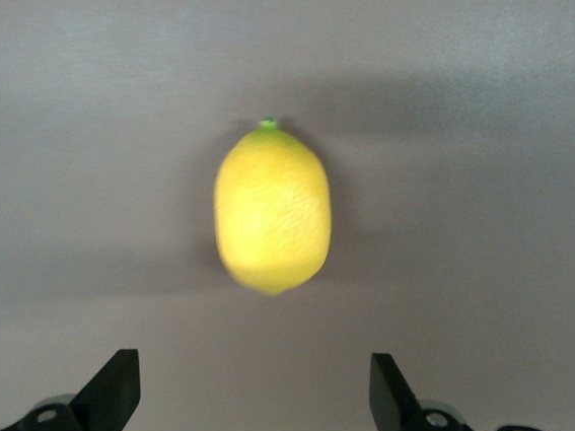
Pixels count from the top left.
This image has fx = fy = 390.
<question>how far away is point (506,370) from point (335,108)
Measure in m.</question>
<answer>0.227</answer>
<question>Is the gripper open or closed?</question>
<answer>It is open.</answer>
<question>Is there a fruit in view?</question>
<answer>Yes, there is a lemon, or a model of one.</answer>
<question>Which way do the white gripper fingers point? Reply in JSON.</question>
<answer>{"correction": "the gripper fingers are black, not white", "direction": "up and inward from the bottom corners"}</answer>
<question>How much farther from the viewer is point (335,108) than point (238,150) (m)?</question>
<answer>0.033</answer>
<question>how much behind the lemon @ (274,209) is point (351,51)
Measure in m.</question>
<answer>0.035</answer>
